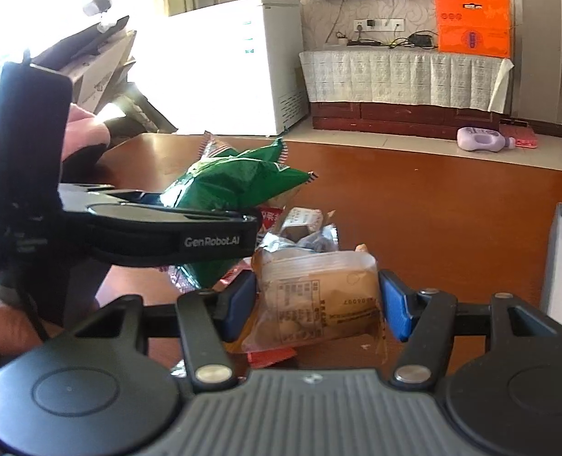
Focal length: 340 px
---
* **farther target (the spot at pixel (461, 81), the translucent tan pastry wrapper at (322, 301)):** spot at pixel (461, 81)
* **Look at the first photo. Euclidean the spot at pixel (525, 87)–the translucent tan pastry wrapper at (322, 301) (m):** 2.30
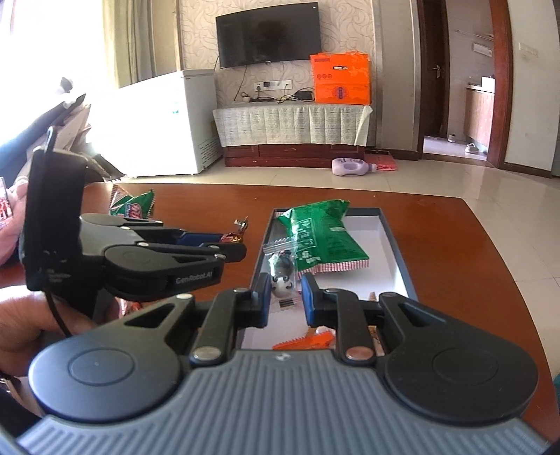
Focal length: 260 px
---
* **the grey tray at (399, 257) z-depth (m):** 0.29
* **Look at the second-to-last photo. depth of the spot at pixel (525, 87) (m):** 1.60
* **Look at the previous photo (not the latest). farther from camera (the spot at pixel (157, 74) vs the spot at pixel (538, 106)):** spot at pixel (157, 74)
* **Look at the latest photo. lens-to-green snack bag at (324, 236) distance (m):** 0.31
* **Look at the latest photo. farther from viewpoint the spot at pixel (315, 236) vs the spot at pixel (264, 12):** spot at pixel (264, 12)
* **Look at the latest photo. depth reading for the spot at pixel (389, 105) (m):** 1.95
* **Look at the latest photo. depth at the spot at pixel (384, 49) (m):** 1.71
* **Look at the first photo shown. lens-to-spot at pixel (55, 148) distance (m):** 0.12
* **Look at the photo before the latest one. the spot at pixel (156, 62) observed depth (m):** 2.10
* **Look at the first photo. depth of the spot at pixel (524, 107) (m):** 1.67
